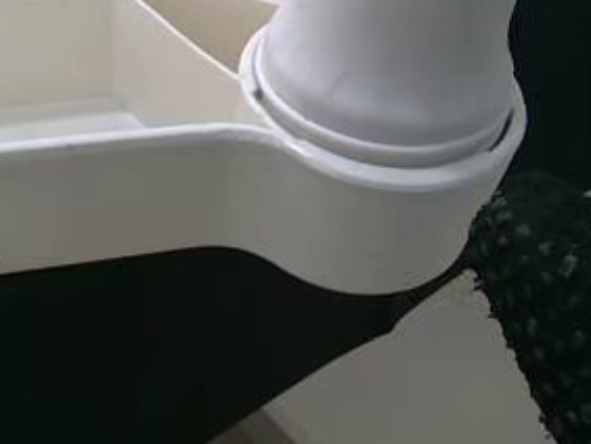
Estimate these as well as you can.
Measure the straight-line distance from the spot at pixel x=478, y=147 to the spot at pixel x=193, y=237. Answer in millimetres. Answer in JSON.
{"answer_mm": 57}
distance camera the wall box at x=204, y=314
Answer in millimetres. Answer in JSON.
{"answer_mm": null}
